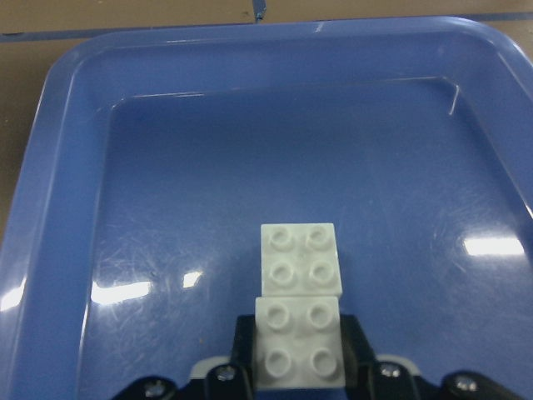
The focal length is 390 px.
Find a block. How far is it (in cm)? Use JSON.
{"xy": [298, 252], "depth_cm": 16.1}
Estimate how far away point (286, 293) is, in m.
0.152
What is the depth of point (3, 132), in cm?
22.1
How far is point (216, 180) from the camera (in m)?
0.205
